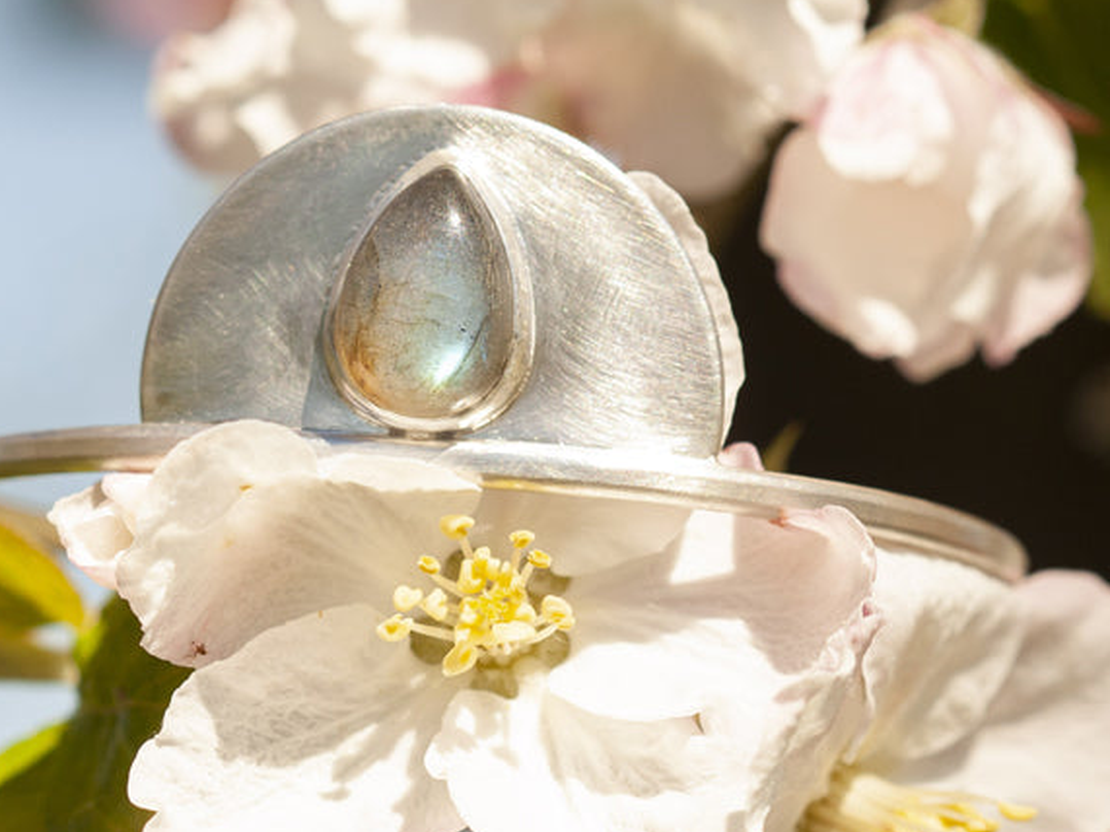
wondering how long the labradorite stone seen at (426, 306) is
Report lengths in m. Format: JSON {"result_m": 0.014}
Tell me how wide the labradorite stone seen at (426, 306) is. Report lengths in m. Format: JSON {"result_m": 0.010}
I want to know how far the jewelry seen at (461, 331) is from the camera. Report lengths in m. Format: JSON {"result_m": 0.164}
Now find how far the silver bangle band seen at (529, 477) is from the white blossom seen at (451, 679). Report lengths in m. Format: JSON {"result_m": 0.013}
